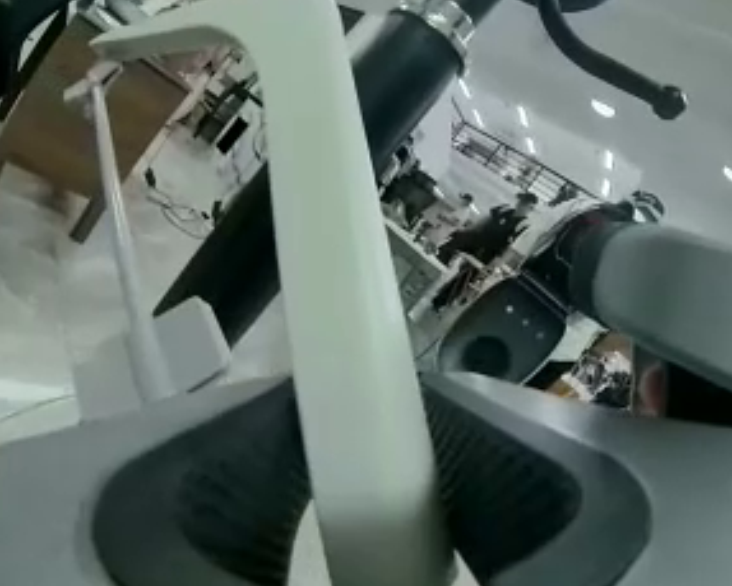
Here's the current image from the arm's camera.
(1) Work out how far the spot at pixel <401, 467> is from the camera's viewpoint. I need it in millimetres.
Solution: 88 mm
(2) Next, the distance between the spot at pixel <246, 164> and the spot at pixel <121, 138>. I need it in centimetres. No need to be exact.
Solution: 268 cm
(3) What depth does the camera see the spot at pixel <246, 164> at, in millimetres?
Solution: 3666 mm
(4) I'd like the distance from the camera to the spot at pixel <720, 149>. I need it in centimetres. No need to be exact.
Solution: 222 cm
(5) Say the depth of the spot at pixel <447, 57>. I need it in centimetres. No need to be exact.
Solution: 16 cm
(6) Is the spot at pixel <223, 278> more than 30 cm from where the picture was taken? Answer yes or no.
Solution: no
